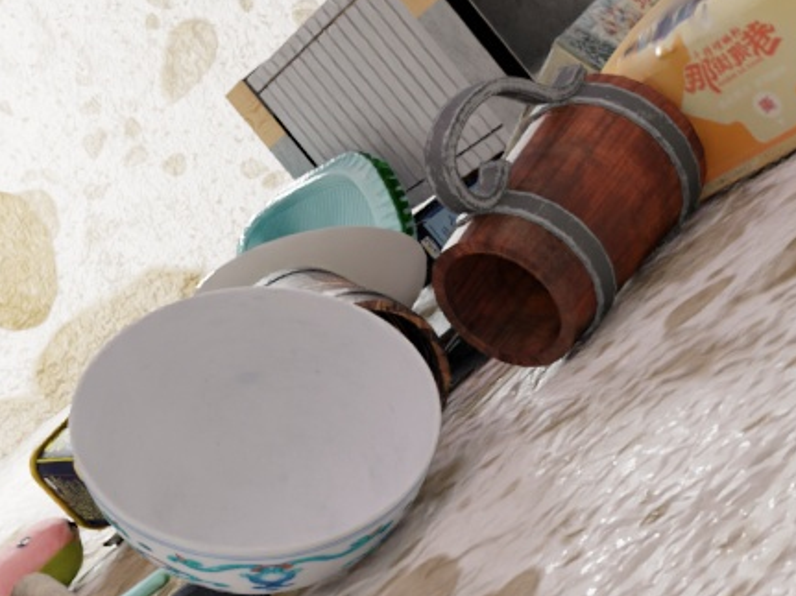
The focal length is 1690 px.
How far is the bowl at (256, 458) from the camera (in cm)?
68.1
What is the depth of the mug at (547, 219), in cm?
70.6
